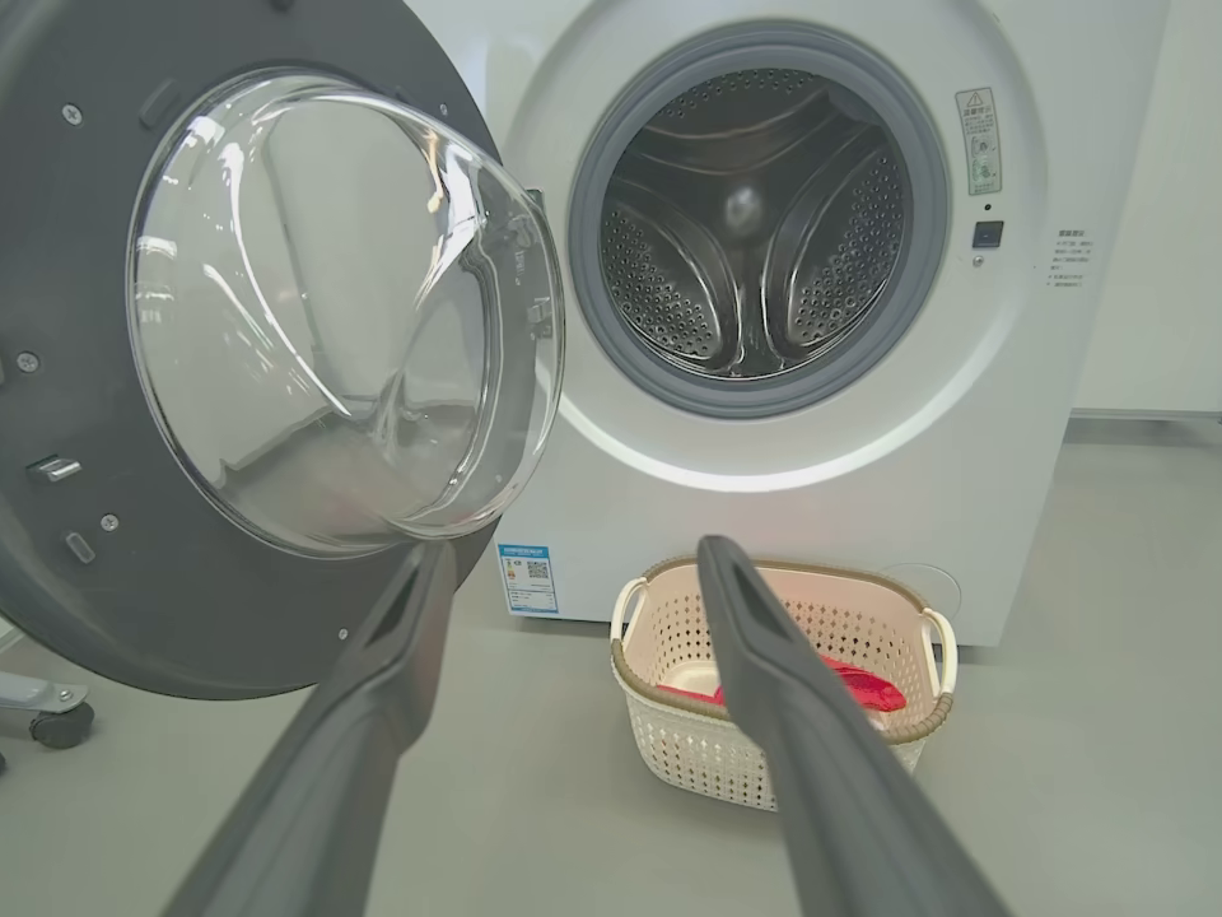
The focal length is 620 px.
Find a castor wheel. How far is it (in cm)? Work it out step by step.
Position in the image: (59, 730)
Endpoints: (31, 736), (92, 721)
Span in pixels = √((92 − 31)² + (736 − 721)²) = 63 px
Real span ≈ 5.9 cm
Distance = focal length × real span ÷ span in pixels = 620 × 5.9 ÷ 63 = 58.1 cm
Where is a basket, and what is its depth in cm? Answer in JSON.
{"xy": [862, 615], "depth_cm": 65.5}
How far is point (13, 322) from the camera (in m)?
0.232
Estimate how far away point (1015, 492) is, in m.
0.618
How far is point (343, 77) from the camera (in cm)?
34.6
